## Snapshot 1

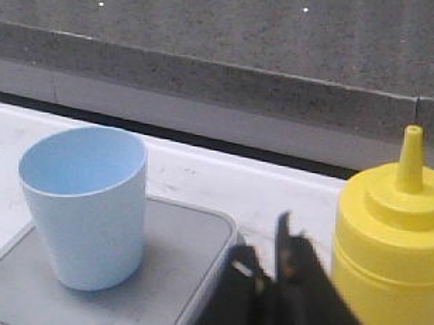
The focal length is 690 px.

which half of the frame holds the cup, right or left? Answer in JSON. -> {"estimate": "left"}
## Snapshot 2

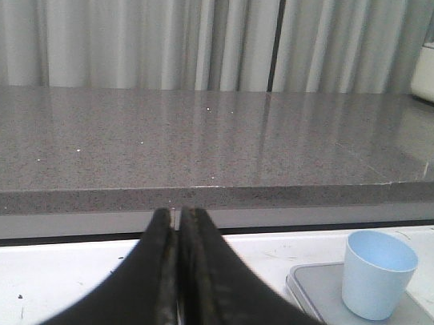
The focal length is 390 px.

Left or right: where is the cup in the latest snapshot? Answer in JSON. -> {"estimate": "right"}
